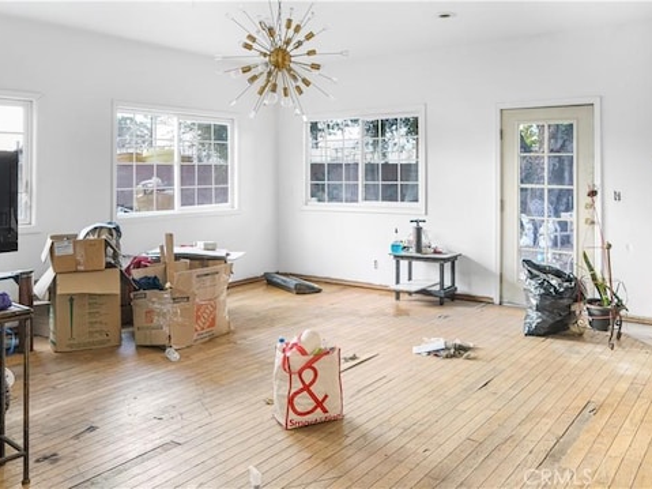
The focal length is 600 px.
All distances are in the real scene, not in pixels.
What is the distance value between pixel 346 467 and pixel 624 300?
3992 mm

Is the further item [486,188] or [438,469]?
[486,188]

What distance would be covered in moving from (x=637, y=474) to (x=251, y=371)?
8.02 ft

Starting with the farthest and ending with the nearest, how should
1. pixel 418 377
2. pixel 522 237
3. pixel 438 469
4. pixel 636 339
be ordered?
pixel 522 237 → pixel 636 339 → pixel 418 377 → pixel 438 469

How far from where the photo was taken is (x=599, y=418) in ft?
10.7

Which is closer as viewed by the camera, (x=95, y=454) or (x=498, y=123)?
(x=95, y=454)

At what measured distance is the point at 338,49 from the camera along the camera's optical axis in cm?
660

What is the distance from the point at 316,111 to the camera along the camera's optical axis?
7.63 m

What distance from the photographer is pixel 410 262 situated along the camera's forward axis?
22.4 ft

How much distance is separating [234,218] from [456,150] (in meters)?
2.87

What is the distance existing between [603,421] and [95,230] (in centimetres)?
407

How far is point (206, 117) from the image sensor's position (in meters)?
7.16

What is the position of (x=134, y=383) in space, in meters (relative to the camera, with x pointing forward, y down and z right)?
(3.91, 0.91, -1.25)

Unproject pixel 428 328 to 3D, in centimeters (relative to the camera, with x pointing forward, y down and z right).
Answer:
(534, 76, 92)

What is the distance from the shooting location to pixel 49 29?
5.53m

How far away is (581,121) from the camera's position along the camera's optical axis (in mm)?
5746

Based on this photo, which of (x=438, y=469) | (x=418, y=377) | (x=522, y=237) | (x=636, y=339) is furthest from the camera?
(x=522, y=237)

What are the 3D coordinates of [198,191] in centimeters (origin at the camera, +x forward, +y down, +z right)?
(723, -64, -155)

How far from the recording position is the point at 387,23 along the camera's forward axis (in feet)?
18.3

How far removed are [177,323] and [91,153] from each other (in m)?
2.30

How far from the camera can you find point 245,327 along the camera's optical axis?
17.7ft

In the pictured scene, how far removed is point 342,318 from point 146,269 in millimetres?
1929

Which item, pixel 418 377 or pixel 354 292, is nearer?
pixel 418 377
